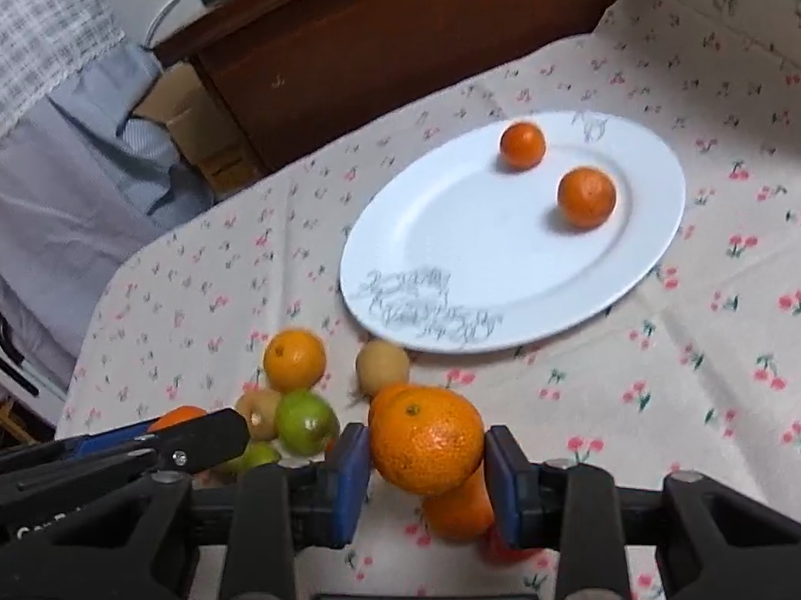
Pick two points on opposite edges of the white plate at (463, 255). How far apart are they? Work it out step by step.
True size ~ 20.1 cm
Edge pixels: (342, 293), (683, 172)
Size in the image = sqrt((683 - 342)**2 + (293 - 172)**2) = 362 px
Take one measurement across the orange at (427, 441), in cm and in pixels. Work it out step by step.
True size ~ 2.8 cm
Edge pixels: (427, 387), (427, 496)
Size in the image = 496 - 387 = 109 px
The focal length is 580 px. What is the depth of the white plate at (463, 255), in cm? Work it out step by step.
Depth = focal length * true size / size in the image = 580 * 20.1 / 362 = 32.2 cm
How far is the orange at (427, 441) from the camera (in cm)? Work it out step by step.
Depth = focal length * true size / size in the image = 580 * 2.8 / 109 = 14.9 cm
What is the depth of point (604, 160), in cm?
32.9
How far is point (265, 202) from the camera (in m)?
0.49
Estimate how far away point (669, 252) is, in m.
0.27
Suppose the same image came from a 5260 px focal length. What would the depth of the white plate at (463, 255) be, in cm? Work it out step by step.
Depth = focal length * true size / size in the image = 5260 * 20.1 / 362 = 292.1 cm
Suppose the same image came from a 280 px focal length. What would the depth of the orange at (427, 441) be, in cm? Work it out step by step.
Depth = focal length * true size / size in the image = 280 * 2.8 / 109 = 7.2 cm
